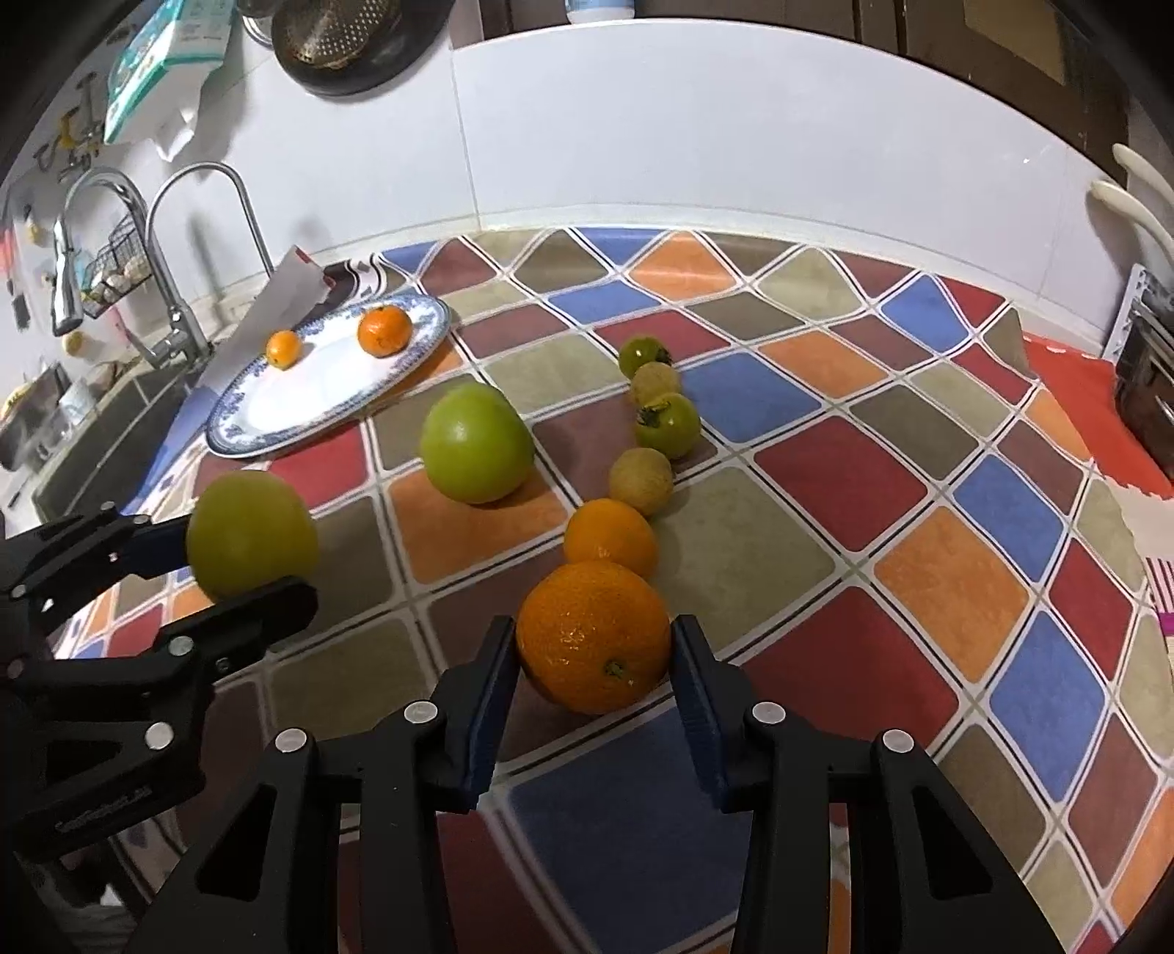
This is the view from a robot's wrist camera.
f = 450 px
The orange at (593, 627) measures 0.04 m across.
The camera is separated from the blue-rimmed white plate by 0.27 m.
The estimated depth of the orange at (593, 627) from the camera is 0.10 m.
